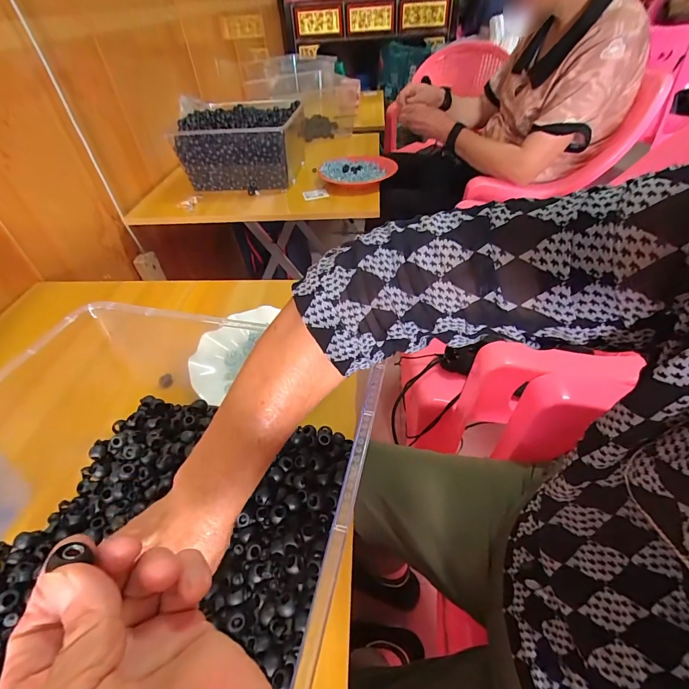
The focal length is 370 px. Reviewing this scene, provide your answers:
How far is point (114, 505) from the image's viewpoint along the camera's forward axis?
0.33 m

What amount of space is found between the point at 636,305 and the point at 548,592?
24.1 cm

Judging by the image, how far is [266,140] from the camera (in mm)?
862

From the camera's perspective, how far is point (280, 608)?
27.5cm

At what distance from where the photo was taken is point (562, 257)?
187 millimetres

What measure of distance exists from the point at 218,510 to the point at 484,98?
131.0 centimetres

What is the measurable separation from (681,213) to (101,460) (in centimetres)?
47.4

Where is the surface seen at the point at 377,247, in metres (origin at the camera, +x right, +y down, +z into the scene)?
(0.021, -0.063, 0.239)

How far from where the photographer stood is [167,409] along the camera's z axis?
1.390 ft

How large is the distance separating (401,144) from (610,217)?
1632 mm

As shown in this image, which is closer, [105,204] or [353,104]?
[105,204]

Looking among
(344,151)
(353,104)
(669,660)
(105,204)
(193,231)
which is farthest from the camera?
(353,104)

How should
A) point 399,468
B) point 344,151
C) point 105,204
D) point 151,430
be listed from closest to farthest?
point 151,430 < point 399,468 < point 105,204 < point 344,151

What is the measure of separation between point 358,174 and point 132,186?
1.927 ft

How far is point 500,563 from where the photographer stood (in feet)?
1.17

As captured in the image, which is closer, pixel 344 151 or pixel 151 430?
pixel 151 430

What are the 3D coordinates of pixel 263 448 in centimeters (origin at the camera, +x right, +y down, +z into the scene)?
(-5.5, 7.0, 24.9)

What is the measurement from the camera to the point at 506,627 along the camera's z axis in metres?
0.32

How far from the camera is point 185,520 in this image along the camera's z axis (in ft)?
0.81

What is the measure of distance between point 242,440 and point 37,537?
0.23 metres

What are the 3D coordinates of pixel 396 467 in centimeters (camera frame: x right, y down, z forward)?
(6.6, 15.5, 46.6)

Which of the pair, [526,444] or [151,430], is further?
[526,444]

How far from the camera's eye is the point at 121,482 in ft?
1.12
